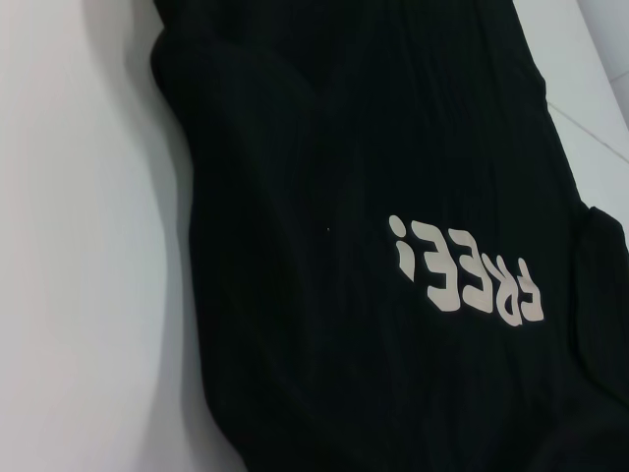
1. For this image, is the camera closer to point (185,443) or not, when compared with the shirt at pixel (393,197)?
Yes.
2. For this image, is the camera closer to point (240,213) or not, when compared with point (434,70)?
Yes.
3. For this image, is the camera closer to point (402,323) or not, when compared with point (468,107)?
Yes.
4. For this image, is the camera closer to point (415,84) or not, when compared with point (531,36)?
Yes.
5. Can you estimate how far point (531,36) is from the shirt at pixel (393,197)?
0.447 m.
